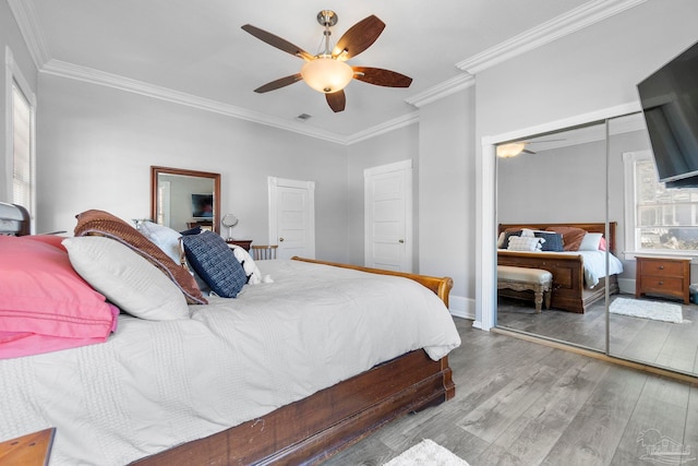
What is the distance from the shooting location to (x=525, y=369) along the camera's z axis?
7.71 ft

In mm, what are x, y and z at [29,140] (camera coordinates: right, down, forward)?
(-3051, -887, 3000)

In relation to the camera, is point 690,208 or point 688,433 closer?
point 688,433

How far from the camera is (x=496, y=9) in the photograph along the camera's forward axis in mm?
2541

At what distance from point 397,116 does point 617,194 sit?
303cm

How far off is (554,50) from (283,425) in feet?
11.7

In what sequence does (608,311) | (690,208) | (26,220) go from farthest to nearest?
(608,311), (690,208), (26,220)

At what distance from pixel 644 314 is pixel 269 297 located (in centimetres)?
291

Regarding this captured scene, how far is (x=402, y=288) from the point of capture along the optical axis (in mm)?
1732

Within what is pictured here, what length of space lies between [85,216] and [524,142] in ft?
11.2

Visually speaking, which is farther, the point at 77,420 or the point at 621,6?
the point at 621,6

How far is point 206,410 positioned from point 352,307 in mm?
703

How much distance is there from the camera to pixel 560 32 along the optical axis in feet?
9.02

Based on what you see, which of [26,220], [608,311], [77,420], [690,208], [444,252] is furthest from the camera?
[444,252]

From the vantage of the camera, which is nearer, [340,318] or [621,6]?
[340,318]

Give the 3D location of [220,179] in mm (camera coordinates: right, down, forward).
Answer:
(-1752, -731, 4289)

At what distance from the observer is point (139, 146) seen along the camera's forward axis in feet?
12.1

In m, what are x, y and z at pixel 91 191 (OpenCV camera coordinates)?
(-2.81, -0.45, 3.42)

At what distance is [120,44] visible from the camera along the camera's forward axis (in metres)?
2.95

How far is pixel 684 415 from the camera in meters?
1.76

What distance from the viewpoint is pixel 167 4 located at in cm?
245

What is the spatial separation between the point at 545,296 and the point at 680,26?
238cm

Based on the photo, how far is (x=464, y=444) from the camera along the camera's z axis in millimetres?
1531
